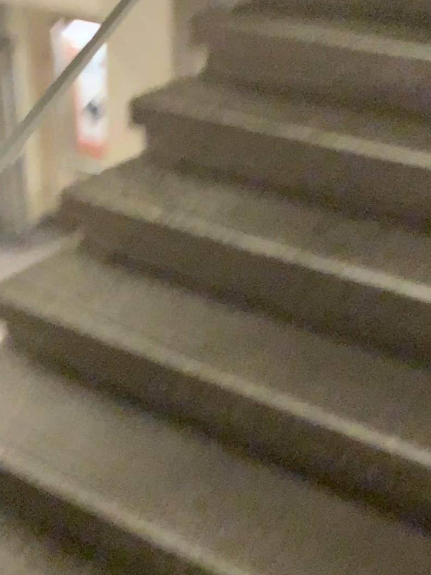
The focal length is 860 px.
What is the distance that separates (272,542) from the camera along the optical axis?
5.12ft

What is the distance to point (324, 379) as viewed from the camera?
1701 mm

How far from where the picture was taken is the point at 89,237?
2.11 m

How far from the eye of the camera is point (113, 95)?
374 cm

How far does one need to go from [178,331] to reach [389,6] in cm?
112

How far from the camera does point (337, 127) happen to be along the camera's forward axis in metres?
2.09

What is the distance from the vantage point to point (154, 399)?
1795 mm

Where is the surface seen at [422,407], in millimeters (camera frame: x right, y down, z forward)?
(401, 234, 1652)

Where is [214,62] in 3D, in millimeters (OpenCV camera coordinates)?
(-1, -659, 2526)

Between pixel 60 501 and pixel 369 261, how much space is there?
0.80 metres

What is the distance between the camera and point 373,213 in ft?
6.43

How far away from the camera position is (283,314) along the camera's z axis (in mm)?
1846

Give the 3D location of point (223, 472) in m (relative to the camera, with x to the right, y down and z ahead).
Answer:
(0.01, 0.36, 1.66)

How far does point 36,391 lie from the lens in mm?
1899

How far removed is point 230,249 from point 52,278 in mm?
453
